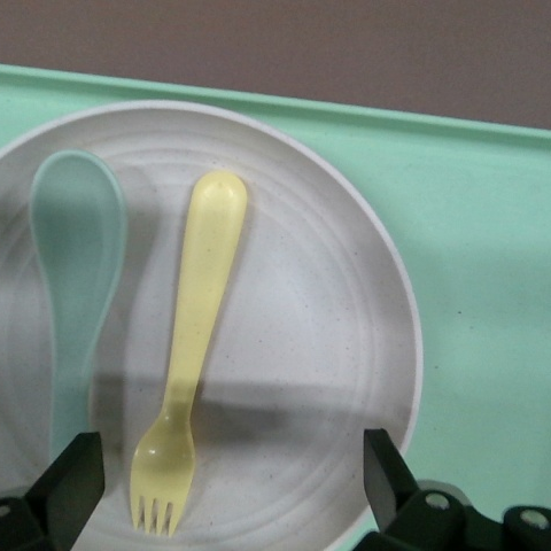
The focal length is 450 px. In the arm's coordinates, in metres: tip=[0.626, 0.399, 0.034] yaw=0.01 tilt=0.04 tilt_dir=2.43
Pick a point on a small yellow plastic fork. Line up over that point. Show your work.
Small yellow plastic fork: pixel (162, 470)
Where the gripper would land: (239, 408)
Offset right in the picture ≈ -0.031 m
Offset up in the picture ≈ -0.021 m
Picture right, in the arm's axes = (cos(yaw), sin(yaw)) = (cos(0.01), sin(0.01)) = (1.000, 0.010)
Picture up, in the arm's axes = (-sin(yaw), cos(yaw)) = (-0.010, 1.000)
Move = offset right × picture right + offset up × picture up = -0.031 × (1.000, 0.010) + (-0.021) × (-0.010, 1.000) = (-0.031, -0.021) m
Target = tip + move = (0.626, 0.399) + (-0.031, -0.021) = (0.595, 0.378) m
Length of the move = √((-0.031)² + (-0.021)²) = 0.037 m
Already lined up (within 0.02 m)? 0.037 ≥ 0.02, so no
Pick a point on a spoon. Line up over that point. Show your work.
Spoon: pixel (78, 203)
Where the gripper would land: (239, 408)
Offset right in the picture ≈ -0.059 m
Offset up in the picture ≈ 0.089 m
Picture right, in the arm's axes = (cos(yaw), sin(yaw)) = (cos(0.01), sin(0.01)) = (1.000, 0.010)
Picture up, in the arm's axes = (-sin(yaw), cos(yaw)) = (-0.010, 1.000)
Move = offset right × picture right + offset up × picture up = -0.059 × (1.000, 0.010) + 0.089 × (-0.010, 1.000) = (-0.060, 0.088) m
Target = tip + move = (0.626, 0.399) + (-0.060, 0.088) = (0.566, 0.487) m
Length of the move = √((-0.060)² + 0.088²) = 0.107 m
Already lined up (within 0.02 m)? 0.107 ≥ 0.02, so no
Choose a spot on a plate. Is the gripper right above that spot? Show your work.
Plate: pixel (312, 364)
Where the gripper would land: (239, 408)
Offset right in the picture ≈ 0.032 m
Offset up in the picture ≈ 0.020 m
Picture right, in the arm's axes = (cos(yaw), sin(yaw)) = (cos(0.01), sin(0.01)) = (1.000, 0.010)
Picture up, in the arm's axes = (-sin(yaw), cos(yaw)) = (-0.010, 1.000)
Move = offset right × picture right + offset up × picture up = 0.032 × (1.000, 0.010) + 0.020 × (-0.010, 1.000) = (0.032, 0.020) m
Target = tip + move = (0.626, 0.399) + (0.032, 0.020) = (0.658, 0.419) m
Length of the move = √(0.032² + 0.020²) = 0.038 m
Lined up (within 0.02 m)? 0.038 ≥ 0.02, so no
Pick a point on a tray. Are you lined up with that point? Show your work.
Tray: pixel (504, 218)
Where the gripper would land: (239, 408)
Offset right in the picture ≈ 0.114 m
Offset up in the picture ≈ 0.081 m
Picture right, in the arm's axes = (cos(yaw), sin(yaw)) = (cos(0.01), sin(0.01)) = (1.000, 0.010)
Picture up, in the arm's axes = (-sin(yaw), cos(yaw)) = (-0.010, 1.000)
Move = offset right × picture right + offset up × picture up = 0.114 × (1.000, 0.010) + 0.081 × (-0.010, 1.000) = (0.113, 0.082) m
Target = tip + move = (0.626, 0.399) + (0.113, 0.082) = (0.739, 0.481) m
Length of the move = √(0.113² + 0.082²) = 0.140 m
Lined up (within 0.02 m)? 0.140 ≥ 0.02, so no
